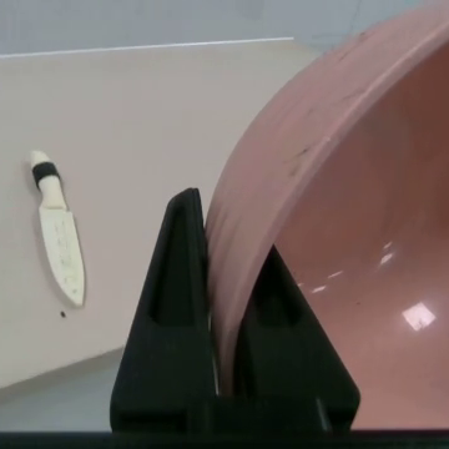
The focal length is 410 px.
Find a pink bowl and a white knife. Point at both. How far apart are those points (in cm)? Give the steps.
Pink bowl: at (402, 173), depth: about 14.4 cm
White knife: at (59, 228), depth: about 34.9 cm
Difference across the image: about 18.4 cm
Depth difference = 34.9 - 14.4 = 20.5 cm
Distance = sqrt(difference across the image^2 + depth difference^2) = sqrt(18.4^2 + 20.5^2) = 27.5 cm
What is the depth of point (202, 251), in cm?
9.6
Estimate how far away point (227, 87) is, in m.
0.685
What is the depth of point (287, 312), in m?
0.083
